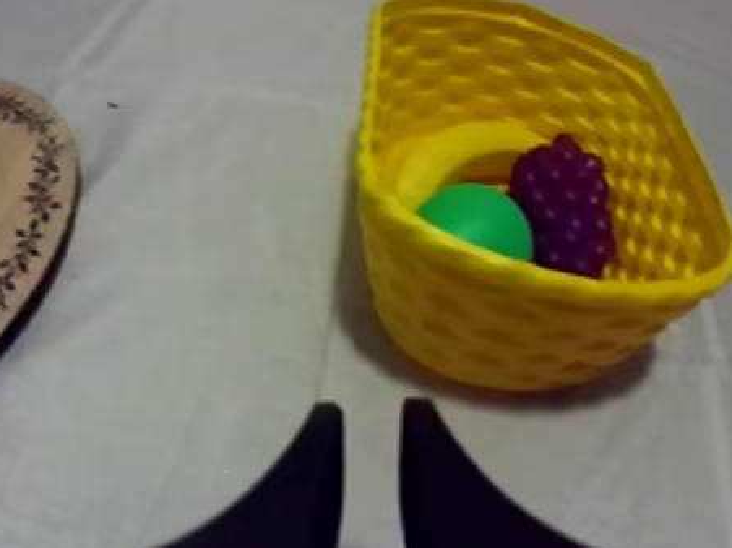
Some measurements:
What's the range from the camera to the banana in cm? 37.8
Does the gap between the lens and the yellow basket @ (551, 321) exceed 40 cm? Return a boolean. false
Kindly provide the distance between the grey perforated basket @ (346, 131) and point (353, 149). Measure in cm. grey perforated basket not found
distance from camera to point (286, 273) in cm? 33.2
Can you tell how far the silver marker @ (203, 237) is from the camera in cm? not in this picture
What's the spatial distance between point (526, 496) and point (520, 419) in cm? 4.0
